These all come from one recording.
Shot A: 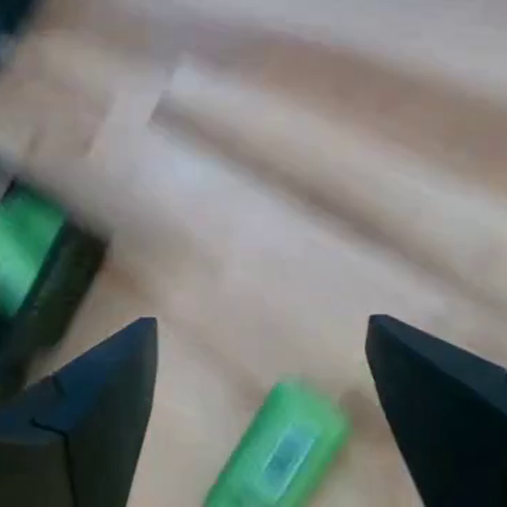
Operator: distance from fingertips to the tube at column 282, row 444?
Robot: 4.2 in.
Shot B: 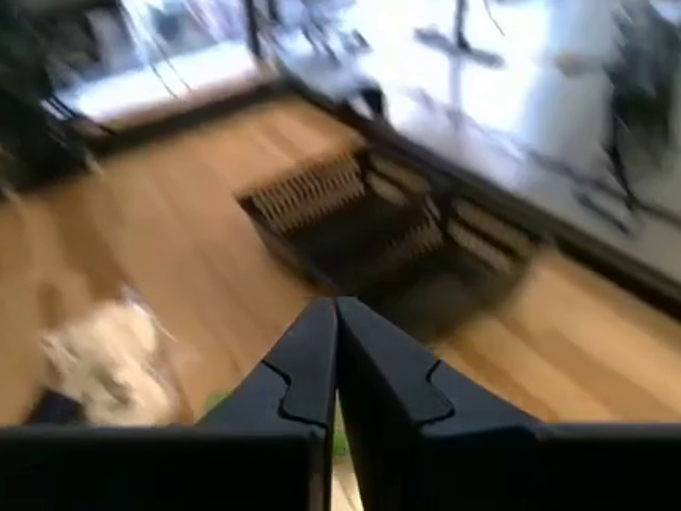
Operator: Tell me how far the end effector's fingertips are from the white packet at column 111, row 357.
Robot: 11.2 in.
